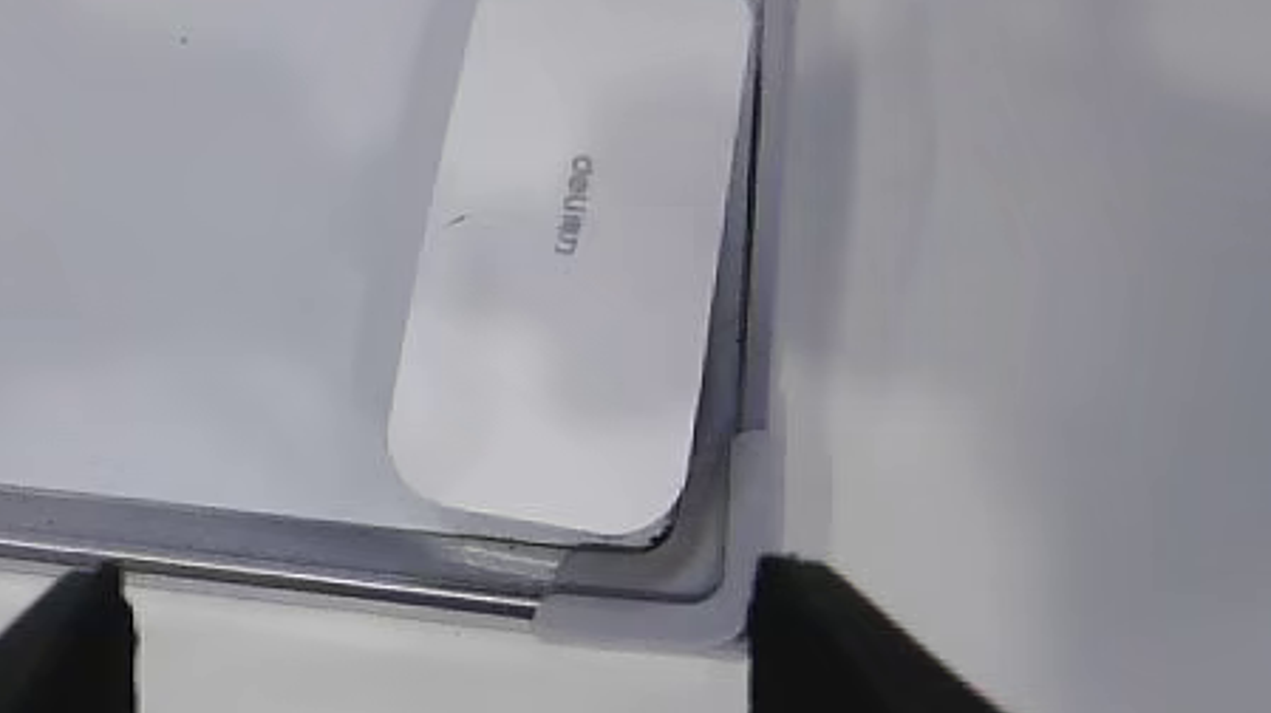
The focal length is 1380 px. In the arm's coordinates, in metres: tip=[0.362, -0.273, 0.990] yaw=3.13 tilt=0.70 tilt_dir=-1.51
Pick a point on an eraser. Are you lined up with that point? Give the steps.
Eraser: pixel (567, 244)
Spot straight below the gripper: (473, 705)
Error right in the image ≈ 0.022 m
Error up in the image ≈ 0.094 m
Image right, in the arm's axes = (cos(yaw), sin(yaw)) = (cos(3.13), sin(3.13)) = (-1.000, 0.012)
Image up, in the arm's axes = (-sin(yaw), cos(yaw)) = (-0.012, -1.000)
Move = error right · image right + error up · image up = 0.022 · (-1.000, 0.012) + 0.094 · (-0.012, -1.000) = (-0.023, -0.094) m
New position = tip + move = (0.362, -0.273) + (-0.023, -0.094) = (0.339, -0.367) m
Distance to move = √((-0.023)² + (-0.094)²) = 0.097 m
Lined up (within 0.02 m)? 0.097 ≥ 0.02, so no
